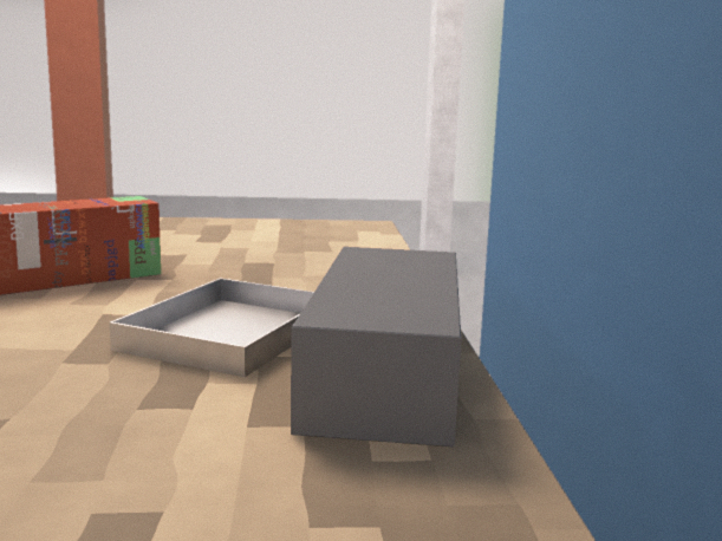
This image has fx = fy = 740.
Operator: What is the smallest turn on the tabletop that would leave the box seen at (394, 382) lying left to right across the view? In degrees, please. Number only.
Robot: 84
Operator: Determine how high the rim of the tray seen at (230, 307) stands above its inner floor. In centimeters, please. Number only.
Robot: 2.0
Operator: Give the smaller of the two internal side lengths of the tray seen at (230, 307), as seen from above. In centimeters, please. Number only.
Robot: 11.1
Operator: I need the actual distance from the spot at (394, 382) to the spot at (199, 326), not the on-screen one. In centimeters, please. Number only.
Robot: 24.3
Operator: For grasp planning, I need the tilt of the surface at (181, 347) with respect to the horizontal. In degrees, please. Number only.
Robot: 90
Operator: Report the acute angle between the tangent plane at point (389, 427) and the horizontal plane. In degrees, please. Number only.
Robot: 90
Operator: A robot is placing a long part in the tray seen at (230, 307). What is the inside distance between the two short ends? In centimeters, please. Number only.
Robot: 14.1
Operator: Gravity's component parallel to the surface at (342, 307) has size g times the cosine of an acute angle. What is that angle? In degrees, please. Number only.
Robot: 90
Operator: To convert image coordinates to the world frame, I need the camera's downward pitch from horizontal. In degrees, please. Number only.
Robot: 14
